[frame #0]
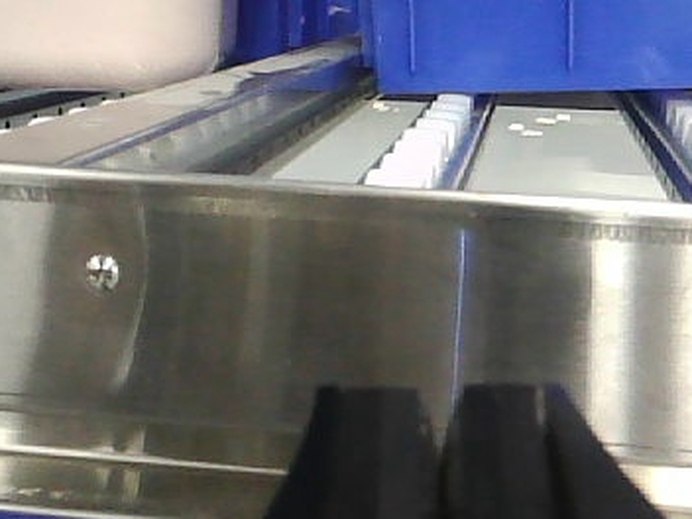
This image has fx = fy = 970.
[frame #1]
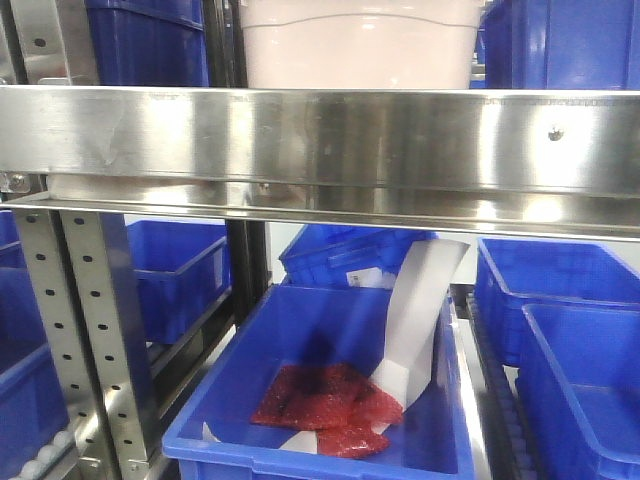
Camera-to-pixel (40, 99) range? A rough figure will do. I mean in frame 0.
Approximately 560 mm
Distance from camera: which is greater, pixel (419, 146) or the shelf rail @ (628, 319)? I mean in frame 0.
Pixel (419, 146)
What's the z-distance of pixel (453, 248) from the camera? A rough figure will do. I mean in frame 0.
Approximately 227 mm
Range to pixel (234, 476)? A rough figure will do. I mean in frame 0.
Approximately 253 mm
